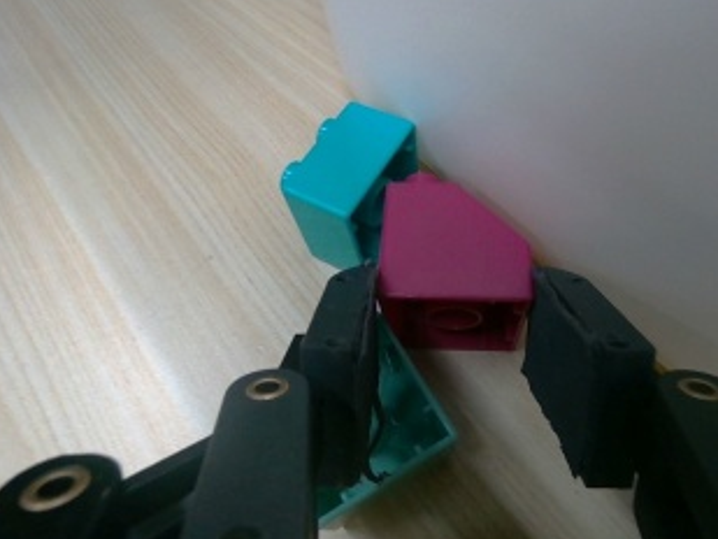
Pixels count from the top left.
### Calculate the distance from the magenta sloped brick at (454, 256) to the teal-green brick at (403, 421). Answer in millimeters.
33 mm

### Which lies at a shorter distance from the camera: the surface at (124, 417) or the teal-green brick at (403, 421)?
the teal-green brick at (403, 421)

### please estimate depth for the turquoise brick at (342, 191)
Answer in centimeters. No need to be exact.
10 cm

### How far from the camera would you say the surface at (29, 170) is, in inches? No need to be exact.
7 in

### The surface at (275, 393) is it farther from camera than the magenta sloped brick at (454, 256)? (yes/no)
no

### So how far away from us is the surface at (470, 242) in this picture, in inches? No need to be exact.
4 in

